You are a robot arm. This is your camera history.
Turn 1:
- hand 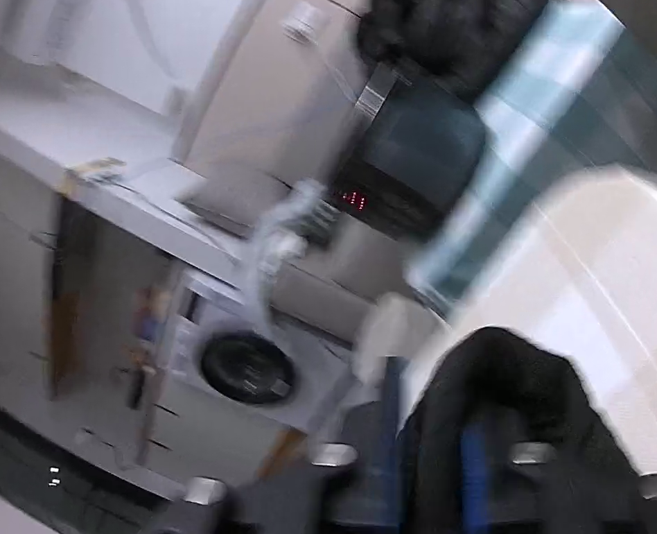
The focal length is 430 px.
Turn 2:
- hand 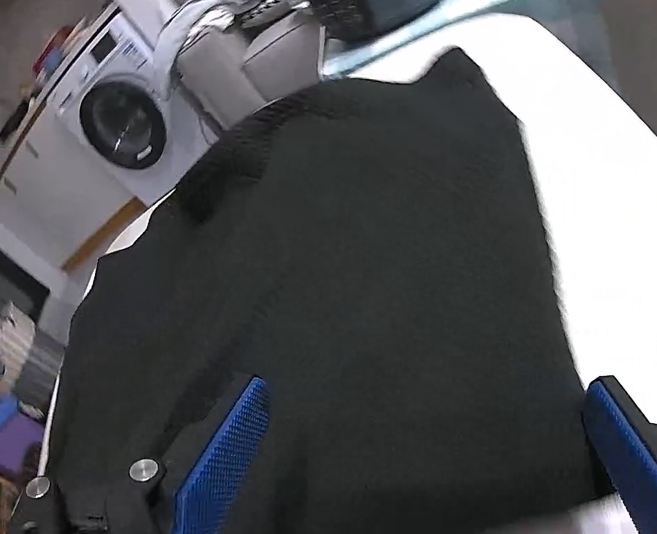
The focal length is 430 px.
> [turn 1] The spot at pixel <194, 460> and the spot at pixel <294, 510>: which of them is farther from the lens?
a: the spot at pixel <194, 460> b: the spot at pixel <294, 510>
a
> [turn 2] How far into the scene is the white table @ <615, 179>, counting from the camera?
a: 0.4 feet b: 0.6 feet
b
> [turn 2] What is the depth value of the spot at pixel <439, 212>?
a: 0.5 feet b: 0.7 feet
b
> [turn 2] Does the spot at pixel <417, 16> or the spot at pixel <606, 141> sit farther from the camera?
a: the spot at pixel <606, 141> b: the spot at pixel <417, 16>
b
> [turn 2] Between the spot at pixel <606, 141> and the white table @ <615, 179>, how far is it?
0.1 feet
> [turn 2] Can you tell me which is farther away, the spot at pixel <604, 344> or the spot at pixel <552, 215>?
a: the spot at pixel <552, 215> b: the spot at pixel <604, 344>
a
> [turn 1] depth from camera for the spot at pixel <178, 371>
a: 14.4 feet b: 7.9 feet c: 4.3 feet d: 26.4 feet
b
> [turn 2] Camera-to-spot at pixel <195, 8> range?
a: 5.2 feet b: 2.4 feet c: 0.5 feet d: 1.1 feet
a
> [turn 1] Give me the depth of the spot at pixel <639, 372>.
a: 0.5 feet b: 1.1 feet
a
